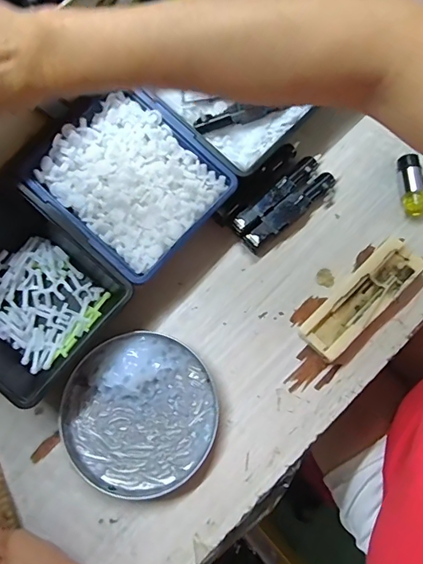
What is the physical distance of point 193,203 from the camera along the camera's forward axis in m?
0.42

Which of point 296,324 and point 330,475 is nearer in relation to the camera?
point 296,324

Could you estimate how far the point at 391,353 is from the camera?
0.42 meters

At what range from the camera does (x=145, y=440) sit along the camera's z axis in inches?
16.04

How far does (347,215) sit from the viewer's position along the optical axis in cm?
46.1

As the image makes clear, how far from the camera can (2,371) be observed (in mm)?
387

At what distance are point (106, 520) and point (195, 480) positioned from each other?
8.8 centimetres

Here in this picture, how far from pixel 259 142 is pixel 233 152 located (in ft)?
0.10

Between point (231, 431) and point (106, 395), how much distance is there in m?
0.13

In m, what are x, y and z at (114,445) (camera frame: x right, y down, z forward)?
(-0.093, 0.157, 0.407)

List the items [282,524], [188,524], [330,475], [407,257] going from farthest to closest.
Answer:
[282,524], [330,475], [407,257], [188,524]

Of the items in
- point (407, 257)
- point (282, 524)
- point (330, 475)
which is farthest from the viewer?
point (282, 524)

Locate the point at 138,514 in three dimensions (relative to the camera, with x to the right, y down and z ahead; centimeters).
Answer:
(-6.6, 21.2, 38.9)

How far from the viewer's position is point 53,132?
0.41 metres

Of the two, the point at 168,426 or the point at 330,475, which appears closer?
the point at 168,426

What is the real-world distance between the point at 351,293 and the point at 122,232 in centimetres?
23.2

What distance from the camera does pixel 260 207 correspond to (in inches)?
17.61

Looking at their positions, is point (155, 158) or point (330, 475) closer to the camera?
point (155, 158)

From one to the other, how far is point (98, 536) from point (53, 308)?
0.714 feet

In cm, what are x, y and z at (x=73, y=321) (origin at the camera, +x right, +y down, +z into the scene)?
(-14.1, 4.0, 43.2)

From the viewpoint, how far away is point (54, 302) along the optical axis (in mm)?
438

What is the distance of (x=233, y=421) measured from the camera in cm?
40.7

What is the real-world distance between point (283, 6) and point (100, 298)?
0.31 m
